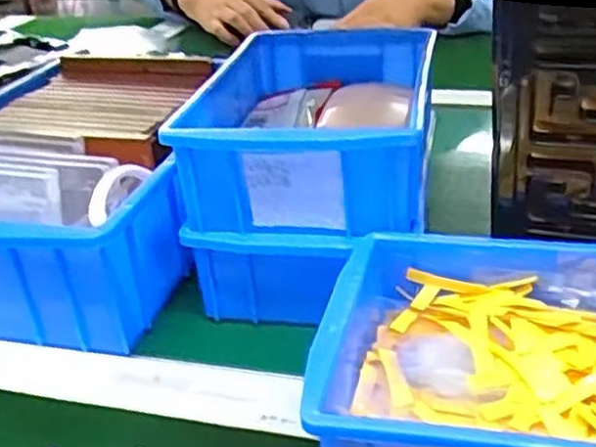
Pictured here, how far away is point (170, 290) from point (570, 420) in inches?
9.90

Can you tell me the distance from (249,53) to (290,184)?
0.169 metres

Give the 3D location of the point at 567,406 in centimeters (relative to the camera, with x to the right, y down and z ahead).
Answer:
(10.8, 7.3, 29.3)

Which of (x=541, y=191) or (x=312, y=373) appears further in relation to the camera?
(x=541, y=191)

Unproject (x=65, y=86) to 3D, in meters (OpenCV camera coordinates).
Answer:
(-0.190, -0.112, 0.607)

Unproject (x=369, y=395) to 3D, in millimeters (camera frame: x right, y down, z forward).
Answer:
(31, 76, 323)

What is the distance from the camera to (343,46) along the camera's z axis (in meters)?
0.523

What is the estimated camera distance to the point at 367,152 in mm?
357

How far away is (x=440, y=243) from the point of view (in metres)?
0.363

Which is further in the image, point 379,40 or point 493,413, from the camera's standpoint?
point 379,40

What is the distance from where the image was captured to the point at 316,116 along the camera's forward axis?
0.465 m

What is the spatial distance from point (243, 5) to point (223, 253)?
1.963ft

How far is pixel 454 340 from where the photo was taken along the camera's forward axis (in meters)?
0.330

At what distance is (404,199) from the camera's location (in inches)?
14.61

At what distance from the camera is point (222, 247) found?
0.405 meters

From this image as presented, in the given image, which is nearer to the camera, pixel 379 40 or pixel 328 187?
pixel 328 187

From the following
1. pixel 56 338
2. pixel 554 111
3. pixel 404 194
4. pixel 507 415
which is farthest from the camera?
pixel 56 338

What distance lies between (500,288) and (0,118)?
380 millimetres

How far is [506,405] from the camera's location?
0.962 ft

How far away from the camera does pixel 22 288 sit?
1.325ft

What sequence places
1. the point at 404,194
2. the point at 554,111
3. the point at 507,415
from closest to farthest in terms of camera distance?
the point at 507,415 < the point at 554,111 < the point at 404,194

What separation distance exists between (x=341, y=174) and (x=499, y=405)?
0.443 ft
